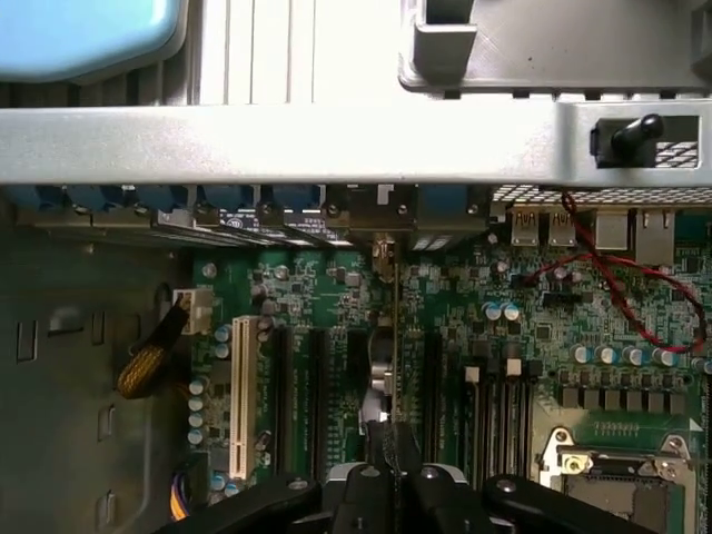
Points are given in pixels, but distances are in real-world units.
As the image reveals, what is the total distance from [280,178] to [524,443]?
0.21 meters

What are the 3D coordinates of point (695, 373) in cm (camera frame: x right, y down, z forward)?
(17.5, 5.2, 22.2)

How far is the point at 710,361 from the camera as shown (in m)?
0.22

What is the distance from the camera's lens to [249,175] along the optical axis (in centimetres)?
9.1

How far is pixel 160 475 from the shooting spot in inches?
9.19

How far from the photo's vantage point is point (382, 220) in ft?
0.43

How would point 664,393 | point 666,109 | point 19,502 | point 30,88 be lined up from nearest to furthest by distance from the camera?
point 666,109 < point 19,502 < point 664,393 < point 30,88

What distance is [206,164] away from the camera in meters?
0.09

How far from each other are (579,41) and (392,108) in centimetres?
21.9

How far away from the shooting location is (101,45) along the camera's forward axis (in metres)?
0.24

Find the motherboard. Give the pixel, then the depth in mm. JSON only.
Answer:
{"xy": [523, 334], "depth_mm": 232}

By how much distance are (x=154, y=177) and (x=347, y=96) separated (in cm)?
19.2

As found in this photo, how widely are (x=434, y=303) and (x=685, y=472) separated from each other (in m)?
0.15

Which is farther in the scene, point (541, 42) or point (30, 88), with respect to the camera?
point (30, 88)

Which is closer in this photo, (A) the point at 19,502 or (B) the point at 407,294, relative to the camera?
(A) the point at 19,502

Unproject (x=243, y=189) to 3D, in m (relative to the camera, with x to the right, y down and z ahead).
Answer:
(-0.031, -0.023, 0.122)

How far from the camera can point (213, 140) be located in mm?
91

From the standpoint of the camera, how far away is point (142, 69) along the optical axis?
274 mm
